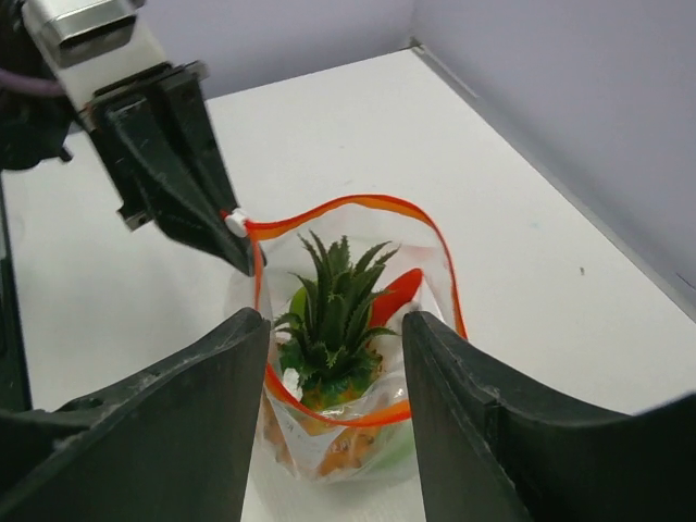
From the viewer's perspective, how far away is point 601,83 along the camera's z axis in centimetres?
61.5

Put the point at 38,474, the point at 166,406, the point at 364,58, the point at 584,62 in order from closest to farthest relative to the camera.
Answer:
the point at 38,474
the point at 166,406
the point at 584,62
the point at 364,58

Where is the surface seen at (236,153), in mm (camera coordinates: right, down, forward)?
(-165, -158, 690)

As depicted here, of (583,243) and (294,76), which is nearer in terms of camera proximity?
(583,243)

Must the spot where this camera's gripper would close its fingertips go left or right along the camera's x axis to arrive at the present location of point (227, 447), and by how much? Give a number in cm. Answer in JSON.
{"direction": "left", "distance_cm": 2.2}

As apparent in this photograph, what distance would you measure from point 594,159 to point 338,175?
1.192ft

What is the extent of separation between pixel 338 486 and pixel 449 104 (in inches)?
24.14

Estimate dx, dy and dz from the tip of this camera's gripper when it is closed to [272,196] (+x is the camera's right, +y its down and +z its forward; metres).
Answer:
(-0.100, -0.107, 0.495)

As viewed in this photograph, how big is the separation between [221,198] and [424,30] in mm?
753

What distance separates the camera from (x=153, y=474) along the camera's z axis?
6.1 centimetres

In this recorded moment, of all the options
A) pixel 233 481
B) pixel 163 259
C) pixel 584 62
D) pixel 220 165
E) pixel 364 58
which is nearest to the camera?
pixel 233 481

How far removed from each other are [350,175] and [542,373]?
36.0cm

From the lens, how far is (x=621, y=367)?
520 mm

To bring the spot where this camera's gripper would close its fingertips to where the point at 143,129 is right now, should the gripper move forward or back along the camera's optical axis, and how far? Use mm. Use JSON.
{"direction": "forward", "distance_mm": 114}

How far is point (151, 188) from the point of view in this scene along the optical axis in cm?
29.4

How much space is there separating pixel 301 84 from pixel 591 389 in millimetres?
630

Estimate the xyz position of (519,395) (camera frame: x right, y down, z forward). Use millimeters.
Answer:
(29, 23, 79)

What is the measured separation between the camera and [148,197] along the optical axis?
0.30 meters

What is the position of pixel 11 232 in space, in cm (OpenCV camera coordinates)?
(-43.1, -3.7, 58.9)

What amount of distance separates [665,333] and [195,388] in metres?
0.62

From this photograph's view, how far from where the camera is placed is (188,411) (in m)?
0.08

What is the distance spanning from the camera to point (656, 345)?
21.18 inches

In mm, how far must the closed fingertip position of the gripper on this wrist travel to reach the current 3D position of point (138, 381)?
73

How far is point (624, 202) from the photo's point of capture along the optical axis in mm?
643

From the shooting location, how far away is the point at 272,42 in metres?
0.79

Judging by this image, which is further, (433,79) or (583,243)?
(433,79)
